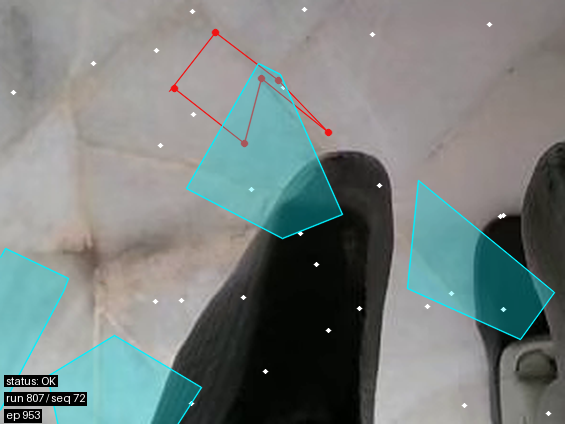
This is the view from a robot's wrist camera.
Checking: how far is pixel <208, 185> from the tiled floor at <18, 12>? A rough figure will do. About 226 mm, straight-line.
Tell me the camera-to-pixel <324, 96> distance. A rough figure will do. 649 mm from the camera.
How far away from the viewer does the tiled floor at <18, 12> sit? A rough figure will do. Roughly 695 mm.
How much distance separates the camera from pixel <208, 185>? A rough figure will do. 675 mm, roughly.
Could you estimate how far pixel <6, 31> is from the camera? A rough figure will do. About 698 mm.
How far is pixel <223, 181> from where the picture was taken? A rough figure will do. That's 673 mm.
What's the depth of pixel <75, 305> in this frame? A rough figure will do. It's about 703 mm away.
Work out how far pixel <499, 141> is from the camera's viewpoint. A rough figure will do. Roughly 623 mm.
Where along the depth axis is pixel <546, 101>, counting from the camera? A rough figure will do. About 613 mm.
